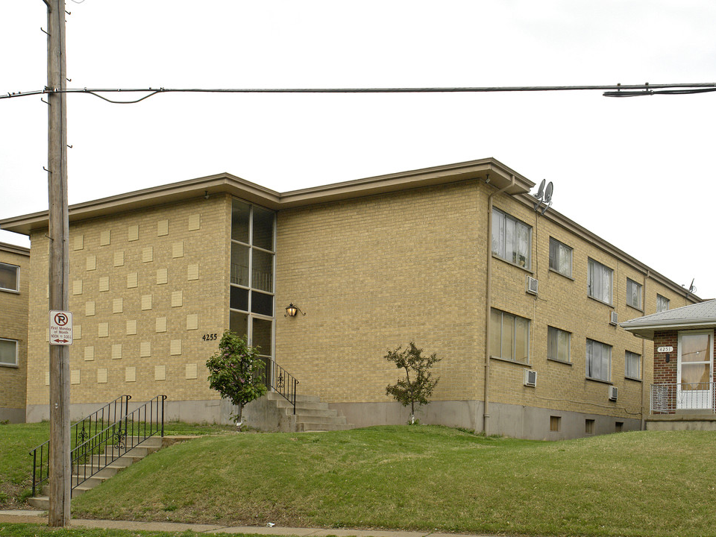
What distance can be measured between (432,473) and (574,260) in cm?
1586

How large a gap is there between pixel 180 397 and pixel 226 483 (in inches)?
400

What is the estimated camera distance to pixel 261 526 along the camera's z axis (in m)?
12.1

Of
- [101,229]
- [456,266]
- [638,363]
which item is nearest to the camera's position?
[456,266]

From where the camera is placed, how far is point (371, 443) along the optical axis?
16158mm

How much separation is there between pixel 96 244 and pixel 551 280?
565 inches

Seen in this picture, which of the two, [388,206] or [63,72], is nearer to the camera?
[63,72]

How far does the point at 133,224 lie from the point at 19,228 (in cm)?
528

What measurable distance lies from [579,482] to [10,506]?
387 inches

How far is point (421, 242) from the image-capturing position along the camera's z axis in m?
22.1

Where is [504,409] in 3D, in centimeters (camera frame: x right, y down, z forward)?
(385, 371, 2187)

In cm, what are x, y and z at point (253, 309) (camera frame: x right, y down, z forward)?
(-303, 120, 2406)

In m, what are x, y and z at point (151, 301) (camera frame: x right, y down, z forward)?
(-6.16, 0.99, 24.73)

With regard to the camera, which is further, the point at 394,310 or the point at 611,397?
the point at 611,397

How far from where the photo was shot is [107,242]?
2617 cm

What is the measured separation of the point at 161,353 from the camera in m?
24.1

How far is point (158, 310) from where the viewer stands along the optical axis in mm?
24495

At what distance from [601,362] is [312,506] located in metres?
18.9

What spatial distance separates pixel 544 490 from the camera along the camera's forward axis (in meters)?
12.0

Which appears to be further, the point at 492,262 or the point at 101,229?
the point at 101,229

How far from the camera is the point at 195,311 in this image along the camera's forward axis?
77.3 feet

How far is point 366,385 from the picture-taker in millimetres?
22393

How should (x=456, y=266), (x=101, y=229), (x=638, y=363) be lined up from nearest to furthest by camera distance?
(x=456, y=266) < (x=101, y=229) < (x=638, y=363)
